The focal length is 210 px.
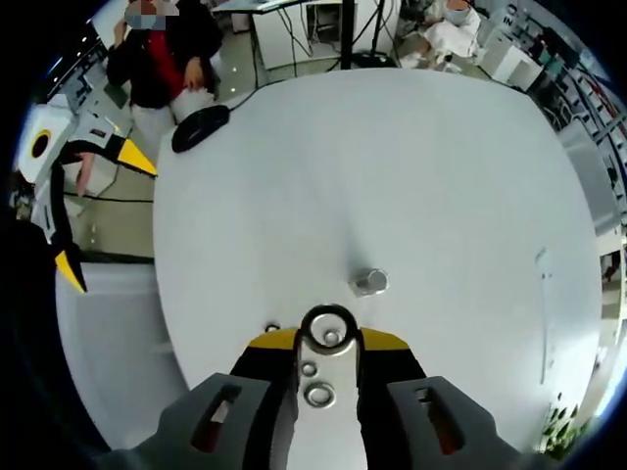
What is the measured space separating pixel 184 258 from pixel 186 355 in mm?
134

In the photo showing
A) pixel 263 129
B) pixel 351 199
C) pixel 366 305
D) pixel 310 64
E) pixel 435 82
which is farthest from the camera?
pixel 310 64

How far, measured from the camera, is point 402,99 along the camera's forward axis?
0.279 meters

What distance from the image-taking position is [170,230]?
242mm

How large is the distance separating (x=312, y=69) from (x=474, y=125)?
163.2 cm

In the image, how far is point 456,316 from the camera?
203 mm

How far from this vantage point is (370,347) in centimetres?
8.3

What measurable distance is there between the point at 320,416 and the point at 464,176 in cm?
37.9

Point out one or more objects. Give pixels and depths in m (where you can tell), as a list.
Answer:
- person (162, 40)
- large upright bolt (369, 282): 0.152 m
- large washer (328, 309): 0.130 m

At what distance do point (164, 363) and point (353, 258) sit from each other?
1.029 ft

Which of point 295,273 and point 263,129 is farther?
point 263,129

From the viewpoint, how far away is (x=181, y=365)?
0.653 ft

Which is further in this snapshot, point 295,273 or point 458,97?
point 458,97

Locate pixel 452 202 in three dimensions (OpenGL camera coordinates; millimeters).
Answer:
(176, 51, -236)

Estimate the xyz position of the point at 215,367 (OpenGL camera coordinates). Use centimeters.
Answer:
(-13.2, -16.0, -20.0)

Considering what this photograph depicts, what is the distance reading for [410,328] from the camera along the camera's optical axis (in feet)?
0.670

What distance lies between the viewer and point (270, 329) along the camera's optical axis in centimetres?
20.9

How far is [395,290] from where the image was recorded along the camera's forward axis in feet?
0.705
